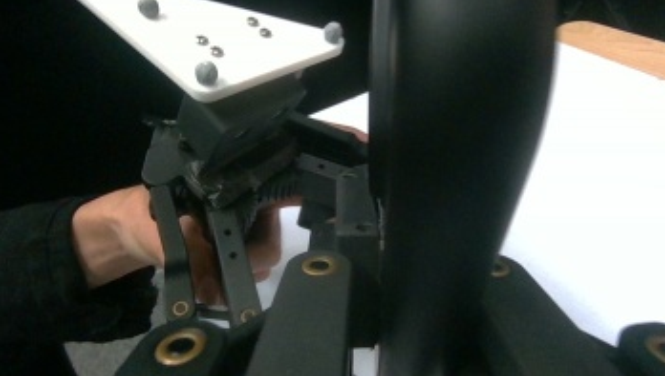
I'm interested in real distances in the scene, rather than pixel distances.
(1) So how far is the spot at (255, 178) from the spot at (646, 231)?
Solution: 0.267 m
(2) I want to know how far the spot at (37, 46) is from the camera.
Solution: 0.712 m
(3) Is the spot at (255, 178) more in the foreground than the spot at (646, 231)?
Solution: yes
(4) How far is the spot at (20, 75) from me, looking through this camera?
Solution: 0.717 m
